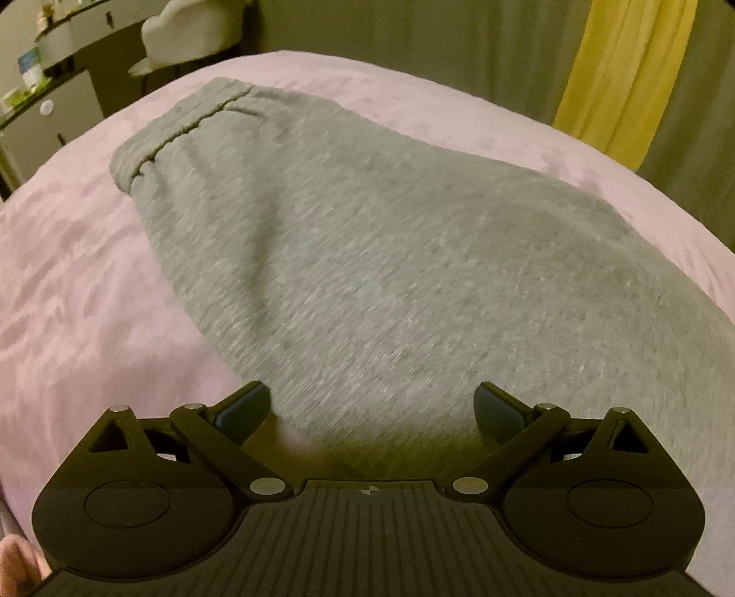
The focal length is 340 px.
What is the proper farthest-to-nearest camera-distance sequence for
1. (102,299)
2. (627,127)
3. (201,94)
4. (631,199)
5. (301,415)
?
(627,127)
(631,199)
(201,94)
(102,299)
(301,415)

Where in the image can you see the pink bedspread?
[69,275]

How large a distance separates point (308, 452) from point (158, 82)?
167.1 cm

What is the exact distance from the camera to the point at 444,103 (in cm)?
34.6

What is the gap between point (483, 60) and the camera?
85.7 centimetres

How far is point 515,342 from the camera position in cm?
17.5

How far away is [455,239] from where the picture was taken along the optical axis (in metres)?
0.203

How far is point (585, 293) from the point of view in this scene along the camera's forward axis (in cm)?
18.3

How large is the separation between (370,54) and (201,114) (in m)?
1.138

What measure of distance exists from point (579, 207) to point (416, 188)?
4.80 inches

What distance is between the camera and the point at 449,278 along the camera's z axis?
194 millimetres

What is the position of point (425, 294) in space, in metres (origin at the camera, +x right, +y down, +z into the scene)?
(0.030, -0.007, 0.189)

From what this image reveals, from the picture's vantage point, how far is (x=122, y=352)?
160mm

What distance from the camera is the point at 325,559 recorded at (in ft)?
0.142

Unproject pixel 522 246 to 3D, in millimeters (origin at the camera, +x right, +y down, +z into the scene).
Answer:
(95, -37, 199)

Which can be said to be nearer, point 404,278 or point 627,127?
point 404,278

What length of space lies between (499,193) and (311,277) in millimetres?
138

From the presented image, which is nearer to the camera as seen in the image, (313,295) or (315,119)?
(313,295)
